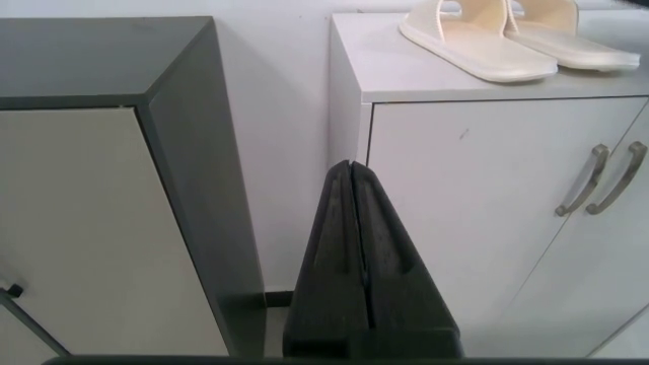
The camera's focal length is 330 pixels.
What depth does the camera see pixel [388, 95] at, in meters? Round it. 0.30
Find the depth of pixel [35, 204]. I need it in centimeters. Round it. 30
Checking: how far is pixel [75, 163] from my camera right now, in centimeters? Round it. 28
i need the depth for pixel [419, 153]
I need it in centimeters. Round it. 33
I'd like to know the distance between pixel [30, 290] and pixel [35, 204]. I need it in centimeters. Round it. 14
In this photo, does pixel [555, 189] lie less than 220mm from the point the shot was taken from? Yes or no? no
